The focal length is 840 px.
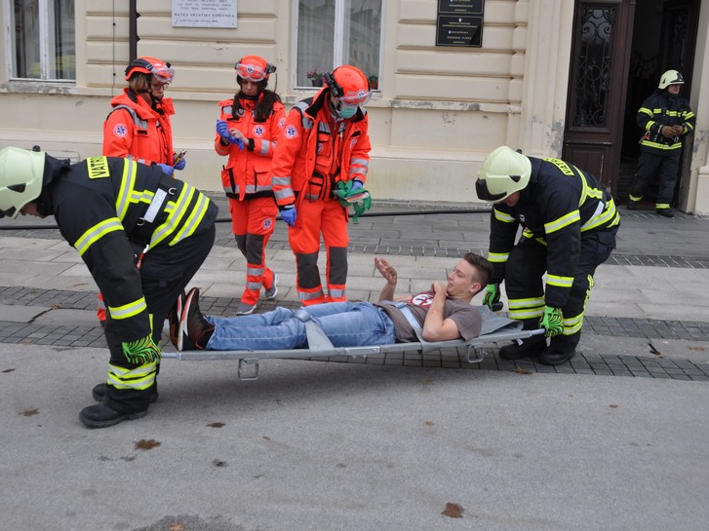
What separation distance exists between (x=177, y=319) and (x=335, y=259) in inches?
68.0

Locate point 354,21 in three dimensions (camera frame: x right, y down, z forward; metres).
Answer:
(0.00, -3.62, 12.46)

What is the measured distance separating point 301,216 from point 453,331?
159cm

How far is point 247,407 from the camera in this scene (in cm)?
463

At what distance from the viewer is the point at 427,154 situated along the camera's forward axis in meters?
11.8

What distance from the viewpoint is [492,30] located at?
38.0 feet

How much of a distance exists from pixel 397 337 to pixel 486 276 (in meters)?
0.74

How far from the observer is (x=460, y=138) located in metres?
11.8

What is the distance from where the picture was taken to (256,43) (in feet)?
39.1

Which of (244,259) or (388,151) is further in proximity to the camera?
(388,151)

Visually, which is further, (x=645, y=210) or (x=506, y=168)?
(x=645, y=210)

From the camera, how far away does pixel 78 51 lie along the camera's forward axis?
12.3m

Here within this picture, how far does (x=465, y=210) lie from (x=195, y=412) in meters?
7.16

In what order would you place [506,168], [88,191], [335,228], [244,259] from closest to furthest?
[88,191], [506,168], [335,228], [244,259]

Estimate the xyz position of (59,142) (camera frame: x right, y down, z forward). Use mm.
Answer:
(-4300, -1794, 12231)

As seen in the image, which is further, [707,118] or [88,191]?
[707,118]

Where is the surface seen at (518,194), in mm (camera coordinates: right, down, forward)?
(993, -431, 5092)

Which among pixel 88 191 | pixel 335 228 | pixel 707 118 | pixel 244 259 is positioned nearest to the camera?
pixel 88 191

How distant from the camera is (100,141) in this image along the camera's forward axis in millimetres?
12102

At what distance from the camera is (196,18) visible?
467 inches

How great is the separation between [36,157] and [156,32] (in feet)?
28.1

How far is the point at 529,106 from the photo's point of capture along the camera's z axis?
37.8 ft

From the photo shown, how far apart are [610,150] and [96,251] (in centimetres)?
969
